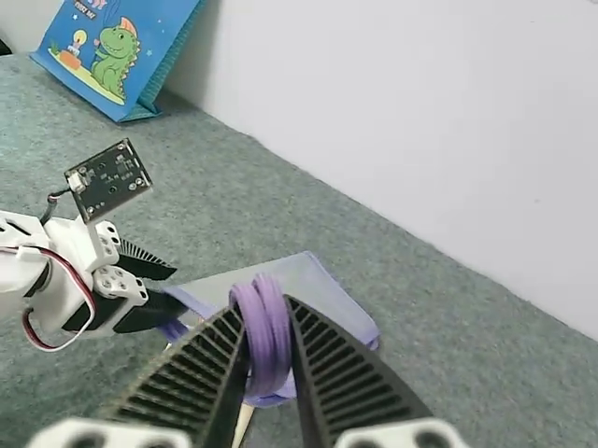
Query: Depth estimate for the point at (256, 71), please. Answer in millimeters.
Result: 625 millimeters
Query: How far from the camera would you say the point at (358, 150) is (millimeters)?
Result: 597 millimeters
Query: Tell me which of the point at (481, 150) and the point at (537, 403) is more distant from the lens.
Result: The point at (481, 150)
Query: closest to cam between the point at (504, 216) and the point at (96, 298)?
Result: The point at (96, 298)
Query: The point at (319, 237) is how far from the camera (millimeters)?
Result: 546 millimeters
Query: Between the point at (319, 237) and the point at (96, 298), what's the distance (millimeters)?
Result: 329 millimeters
